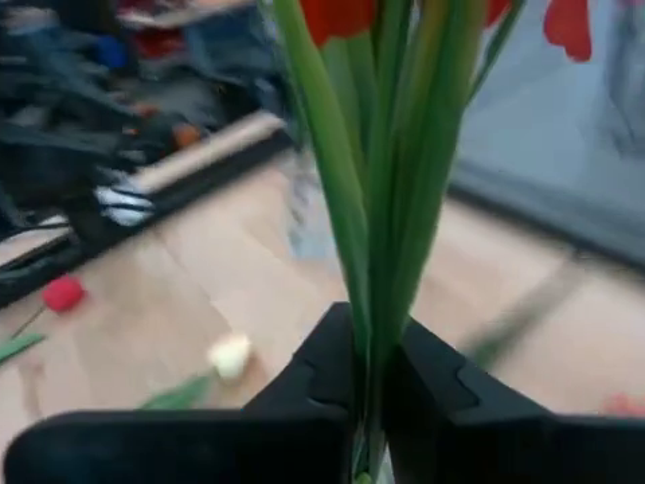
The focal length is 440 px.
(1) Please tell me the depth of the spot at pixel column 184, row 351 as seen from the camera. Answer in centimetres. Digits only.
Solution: 43.6
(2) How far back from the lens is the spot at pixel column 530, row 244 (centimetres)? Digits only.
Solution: 45.2
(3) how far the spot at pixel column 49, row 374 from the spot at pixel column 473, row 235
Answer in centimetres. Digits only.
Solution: 47.6
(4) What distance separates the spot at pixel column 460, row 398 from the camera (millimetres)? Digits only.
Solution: 60
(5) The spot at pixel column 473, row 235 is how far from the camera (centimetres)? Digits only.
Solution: 48.0
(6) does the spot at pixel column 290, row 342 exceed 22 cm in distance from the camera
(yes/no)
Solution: yes
